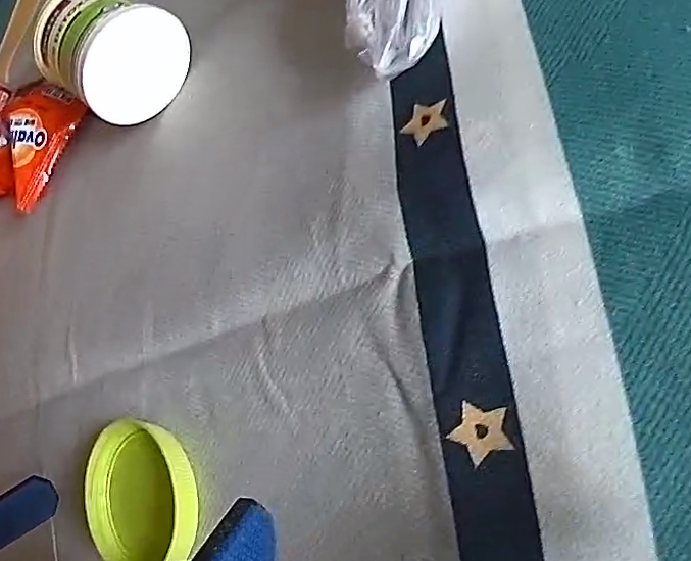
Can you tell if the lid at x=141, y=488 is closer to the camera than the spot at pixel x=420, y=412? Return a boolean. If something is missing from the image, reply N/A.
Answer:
false
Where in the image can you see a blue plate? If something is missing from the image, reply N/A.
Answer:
N/A
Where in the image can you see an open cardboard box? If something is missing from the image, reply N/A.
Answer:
N/A
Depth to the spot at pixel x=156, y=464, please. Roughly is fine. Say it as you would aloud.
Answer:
two hundred six millimetres
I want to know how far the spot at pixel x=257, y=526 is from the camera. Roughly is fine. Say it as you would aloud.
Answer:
one hundred eight millimetres
